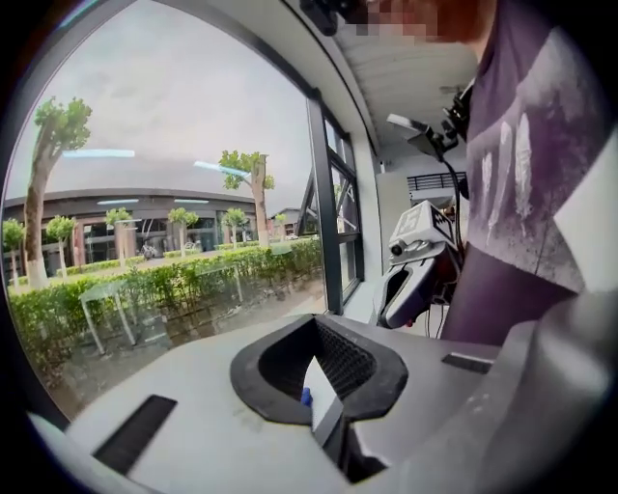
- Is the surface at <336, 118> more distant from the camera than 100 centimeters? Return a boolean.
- True
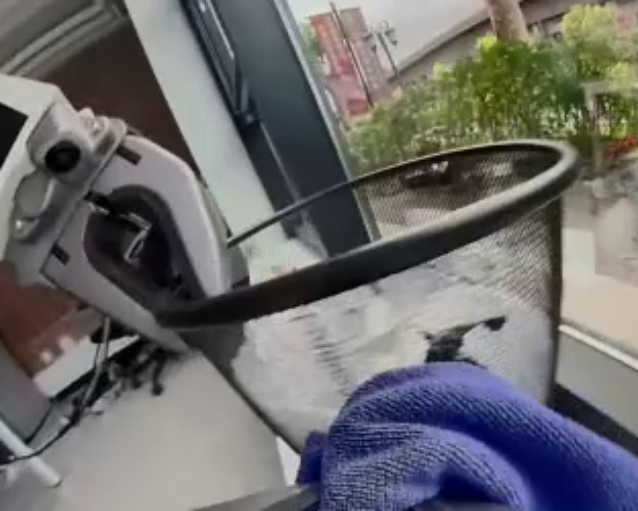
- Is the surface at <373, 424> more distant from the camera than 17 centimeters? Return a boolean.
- False
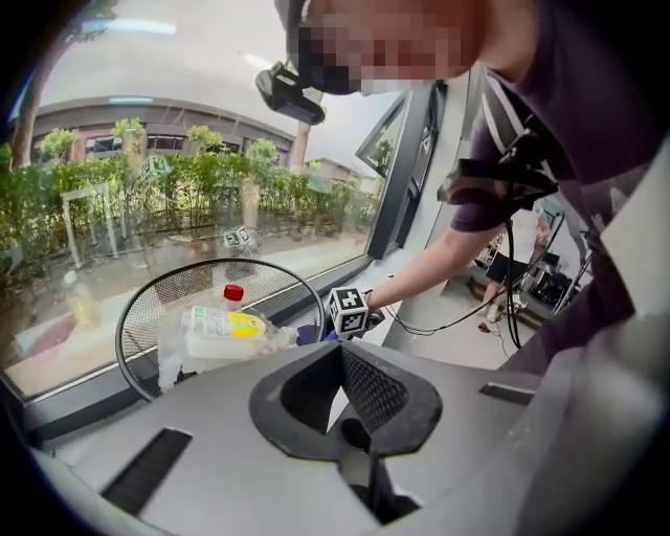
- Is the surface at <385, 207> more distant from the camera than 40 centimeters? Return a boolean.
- True
